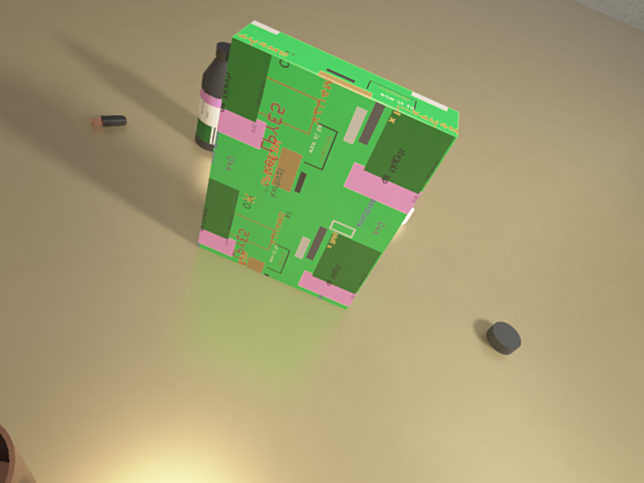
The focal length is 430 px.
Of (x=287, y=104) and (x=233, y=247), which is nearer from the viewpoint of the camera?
(x=287, y=104)

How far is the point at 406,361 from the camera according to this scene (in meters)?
0.53

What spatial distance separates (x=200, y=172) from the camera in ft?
2.11

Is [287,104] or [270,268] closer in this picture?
[287,104]

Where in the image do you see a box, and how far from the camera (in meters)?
[315, 164], 0.422 meters

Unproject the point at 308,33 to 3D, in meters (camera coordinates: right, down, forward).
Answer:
(-0.035, -0.545, 1.124)

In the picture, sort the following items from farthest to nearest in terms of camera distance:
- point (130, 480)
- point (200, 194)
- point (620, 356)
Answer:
1. point (620, 356)
2. point (200, 194)
3. point (130, 480)

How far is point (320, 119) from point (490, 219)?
1.739 ft

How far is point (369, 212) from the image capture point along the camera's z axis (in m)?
0.44

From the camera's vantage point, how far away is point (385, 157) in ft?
1.30

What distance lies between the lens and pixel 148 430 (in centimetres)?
39.4

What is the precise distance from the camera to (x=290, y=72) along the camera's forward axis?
36.8 cm

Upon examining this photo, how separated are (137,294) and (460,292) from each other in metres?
0.45

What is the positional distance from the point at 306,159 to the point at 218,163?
0.10 meters

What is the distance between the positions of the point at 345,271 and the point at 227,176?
17.4 centimetres

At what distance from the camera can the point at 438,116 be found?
1.252ft

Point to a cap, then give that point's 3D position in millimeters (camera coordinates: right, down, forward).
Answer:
(503, 338), at (249, 133, 589)

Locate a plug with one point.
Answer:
[109, 121]

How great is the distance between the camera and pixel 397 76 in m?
1.12

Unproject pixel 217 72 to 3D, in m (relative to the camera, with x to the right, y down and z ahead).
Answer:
(-0.145, -0.236, 0.598)
